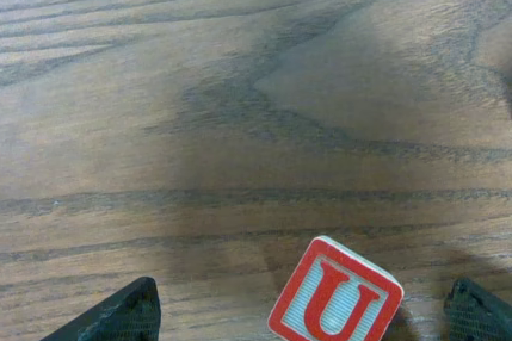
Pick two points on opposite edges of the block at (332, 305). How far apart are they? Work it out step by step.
True size ≈ 3.0 cm
Edges: (289, 280), (382, 334)
Size in the image = √((382 - 289)² + (334 - 280)²) = 108 px
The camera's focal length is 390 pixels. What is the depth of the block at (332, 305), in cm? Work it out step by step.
Depth = focal length × true size / size in the image = 390 × 3.0 / 108 = 10.8 cm
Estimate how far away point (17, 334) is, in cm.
15.1
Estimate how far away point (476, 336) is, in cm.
8.1
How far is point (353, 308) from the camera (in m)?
0.109
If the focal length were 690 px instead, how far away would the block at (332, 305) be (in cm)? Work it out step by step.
Depth = focal length × true size / size in the image = 690 × 3.0 / 108 = 19.2 cm
